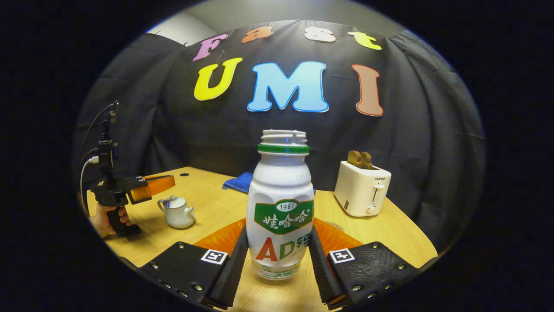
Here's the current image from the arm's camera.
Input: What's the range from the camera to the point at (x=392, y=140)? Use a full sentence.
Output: In this image, the depth of the point at (x=392, y=140) is roughly 47.7 cm.
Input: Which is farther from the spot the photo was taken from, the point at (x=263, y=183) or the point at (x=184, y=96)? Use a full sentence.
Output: Between the point at (x=263, y=183) and the point at (x=184, y=96), the greater distance from the camera belongs to the point at (x=184, y=96).
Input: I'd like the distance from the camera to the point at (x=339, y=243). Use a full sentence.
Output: From the look of it, the point at (x=339, y=243) is 7.7 cm from the camera.
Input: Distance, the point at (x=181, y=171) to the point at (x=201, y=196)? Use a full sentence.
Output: The direct distance between the point at (x=181, y=171) and the point at (x=201, y=196) works out to 40.4 cm.
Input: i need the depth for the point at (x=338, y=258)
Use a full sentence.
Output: Along the camera's viewing axis, the point at (x=338, y=258) is 5.8 cm out.
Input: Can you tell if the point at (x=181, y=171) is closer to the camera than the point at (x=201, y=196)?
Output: No.
